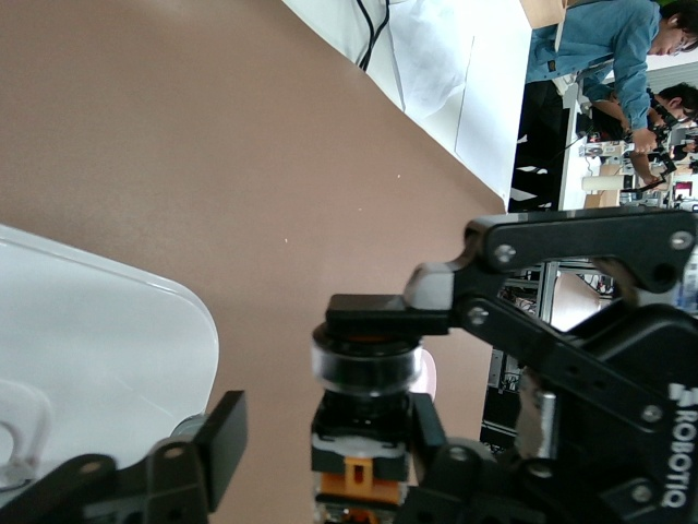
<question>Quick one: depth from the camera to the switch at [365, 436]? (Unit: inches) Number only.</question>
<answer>5</answer>
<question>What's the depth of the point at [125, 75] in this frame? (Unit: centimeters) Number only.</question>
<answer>38</answer>
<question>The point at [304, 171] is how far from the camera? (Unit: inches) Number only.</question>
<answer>22</answer>
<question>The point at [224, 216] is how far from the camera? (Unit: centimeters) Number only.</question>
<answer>48</answer>
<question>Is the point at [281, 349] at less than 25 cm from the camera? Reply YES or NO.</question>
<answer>NO</answer>
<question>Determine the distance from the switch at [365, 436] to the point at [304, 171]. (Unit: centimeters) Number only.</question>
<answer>48</answer>
